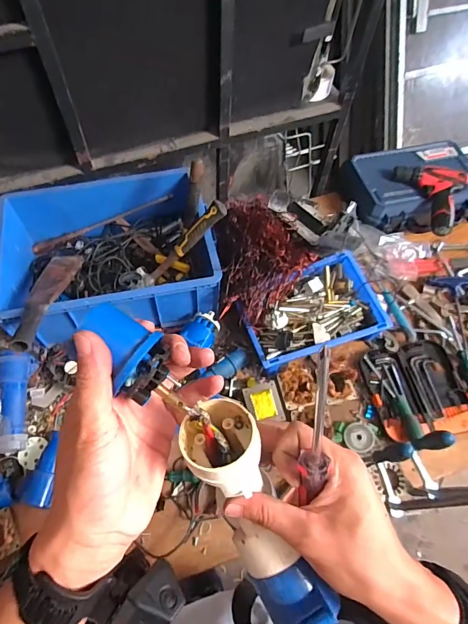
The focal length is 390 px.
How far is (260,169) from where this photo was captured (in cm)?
153.7

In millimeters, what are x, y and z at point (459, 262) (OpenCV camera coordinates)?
(625, -138, 1131)

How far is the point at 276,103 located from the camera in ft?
3.563

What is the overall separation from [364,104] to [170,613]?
2097 mm

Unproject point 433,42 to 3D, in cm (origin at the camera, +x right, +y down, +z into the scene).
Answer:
(83.1, -113.3, 171.1)

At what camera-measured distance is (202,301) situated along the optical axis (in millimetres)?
890

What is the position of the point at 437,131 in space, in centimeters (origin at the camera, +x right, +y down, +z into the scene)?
(94.2, -83.9, 188.9)

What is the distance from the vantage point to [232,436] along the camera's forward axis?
0.877 ft

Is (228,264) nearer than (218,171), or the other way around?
(228,264)

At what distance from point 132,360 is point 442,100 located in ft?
7.102

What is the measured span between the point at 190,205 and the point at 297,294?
32.8cm

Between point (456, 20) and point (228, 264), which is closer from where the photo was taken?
point (228, 264)

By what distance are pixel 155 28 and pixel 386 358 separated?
894 millimetres

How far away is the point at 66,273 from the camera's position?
86.5 centimetres

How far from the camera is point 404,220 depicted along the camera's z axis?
1.093 metres

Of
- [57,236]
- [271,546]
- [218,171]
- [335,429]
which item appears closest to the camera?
[271,546]

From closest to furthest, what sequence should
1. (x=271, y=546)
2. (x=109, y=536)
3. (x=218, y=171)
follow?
(x=109, y=536) → (x=271, y=546) → (x=218, y=171)

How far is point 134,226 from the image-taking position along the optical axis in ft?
3.349

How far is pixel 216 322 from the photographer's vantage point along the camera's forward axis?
2.979 feet

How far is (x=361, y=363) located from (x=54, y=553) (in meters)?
0.842

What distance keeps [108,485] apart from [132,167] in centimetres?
96.6

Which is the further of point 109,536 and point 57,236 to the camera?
point 57,236

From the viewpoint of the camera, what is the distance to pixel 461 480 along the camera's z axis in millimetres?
1578
